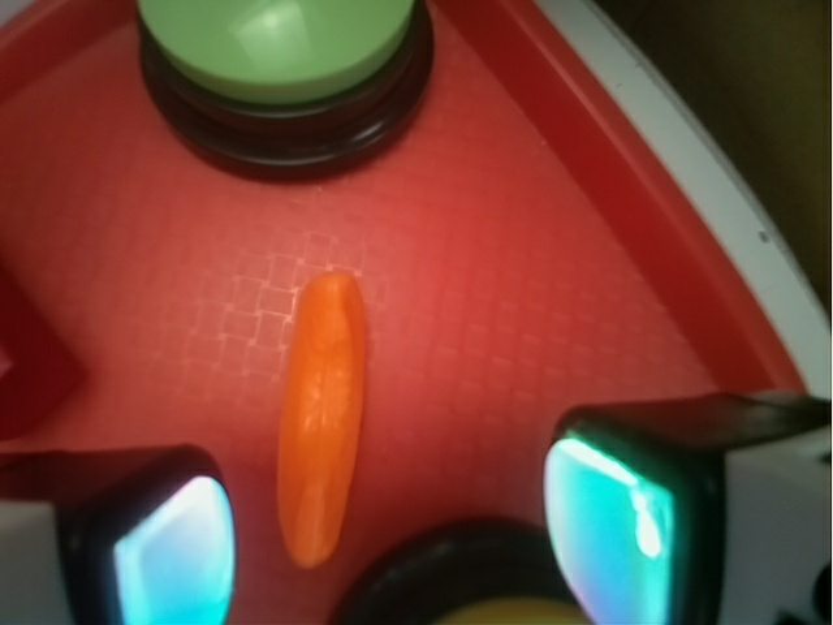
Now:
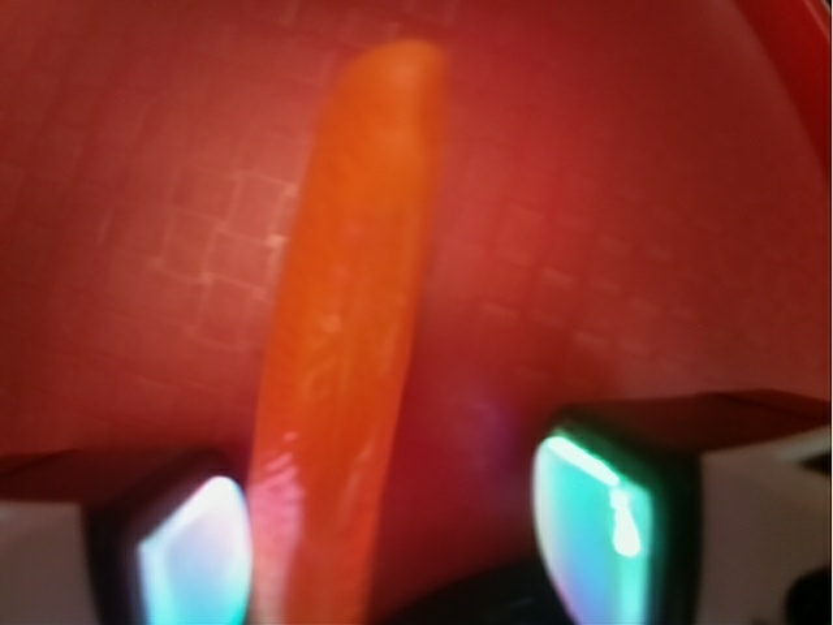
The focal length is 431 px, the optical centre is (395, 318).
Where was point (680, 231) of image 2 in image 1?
[524, 312]
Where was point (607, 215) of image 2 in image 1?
[476, 309]
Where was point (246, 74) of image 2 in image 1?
[257, 252]
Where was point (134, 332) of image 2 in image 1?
[206, 407]
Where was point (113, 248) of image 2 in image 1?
[190, 359]
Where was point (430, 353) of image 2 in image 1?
[377, 402]
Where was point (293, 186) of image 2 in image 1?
[290, 314]
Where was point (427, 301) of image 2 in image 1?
[373, 372]
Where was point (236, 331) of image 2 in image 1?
[265, 400]
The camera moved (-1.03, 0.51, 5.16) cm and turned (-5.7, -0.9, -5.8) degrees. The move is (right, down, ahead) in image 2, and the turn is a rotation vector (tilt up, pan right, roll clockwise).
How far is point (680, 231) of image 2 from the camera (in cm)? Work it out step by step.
In image 1: (524, 312)
Lens distortion: too large to triangulate
Depth by eye ≈ 7.5 cm
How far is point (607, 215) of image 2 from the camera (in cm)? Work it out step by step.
In image 1: (476, 309)
Lens distortion: small
Corrected for the turn = (476, 309) rotated by (5.7, 0.9, 5.8) degrees = (486, 275)
Shift in x = 486 − 607 = -121 px
Pixels from centre = 486 − 395 = 91 px
Depth = (focal length × move right − pixels from centre × move ahead) / shift = (431 × (-1.03) − 91 × 5.16) / (-121) = (-443.93 − 469.56) / (-121) = -913.49 / (-121) = 7.5 cm
